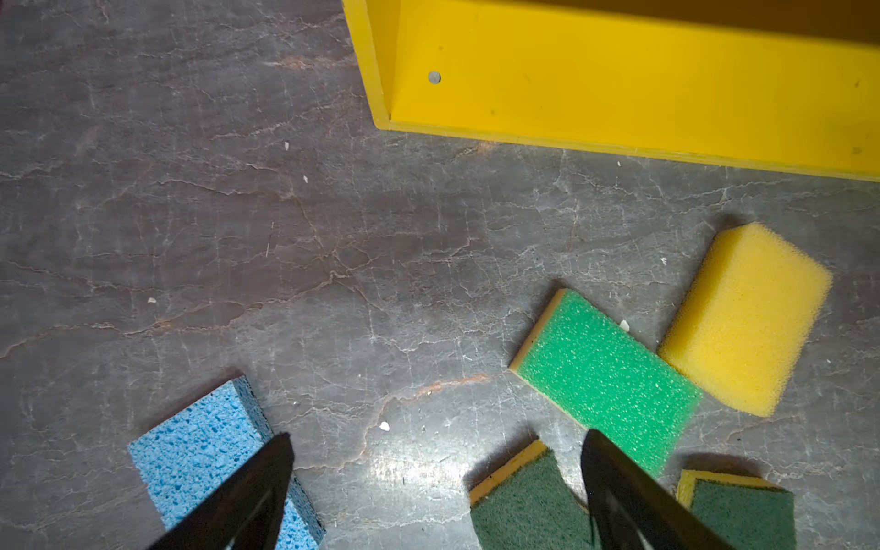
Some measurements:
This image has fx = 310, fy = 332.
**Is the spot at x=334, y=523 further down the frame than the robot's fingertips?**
yes

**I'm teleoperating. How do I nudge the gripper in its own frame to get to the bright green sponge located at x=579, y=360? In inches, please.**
3.8 to the right, 2.2 down, 4.0 forward

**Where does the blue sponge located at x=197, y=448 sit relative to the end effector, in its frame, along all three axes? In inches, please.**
6.2 to the left, 3.9 down, 2.7 forward

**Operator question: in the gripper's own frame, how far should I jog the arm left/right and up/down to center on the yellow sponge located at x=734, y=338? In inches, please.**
8.1 to the right, 1.8 down

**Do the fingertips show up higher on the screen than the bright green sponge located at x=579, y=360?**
no

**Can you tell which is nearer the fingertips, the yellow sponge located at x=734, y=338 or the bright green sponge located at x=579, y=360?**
bright green sponge

